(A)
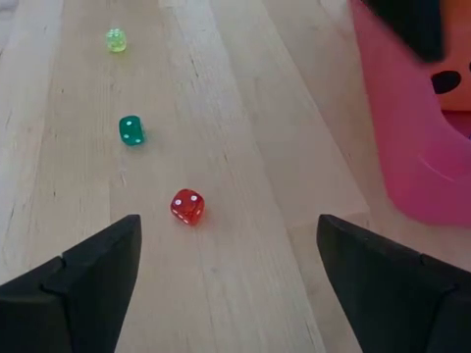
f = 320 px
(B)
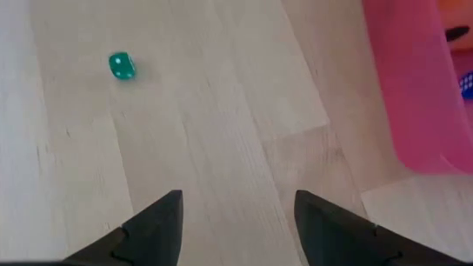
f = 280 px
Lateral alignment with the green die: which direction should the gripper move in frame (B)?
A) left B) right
A
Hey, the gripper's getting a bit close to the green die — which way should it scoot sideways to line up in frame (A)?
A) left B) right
A
